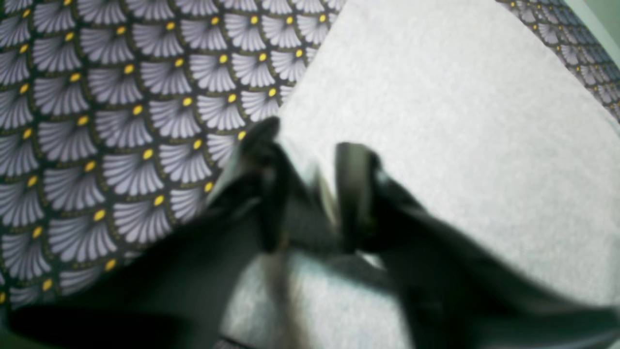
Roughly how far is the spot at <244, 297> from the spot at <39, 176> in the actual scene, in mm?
130 millimetres
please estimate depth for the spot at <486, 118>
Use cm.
24.1 centimetres
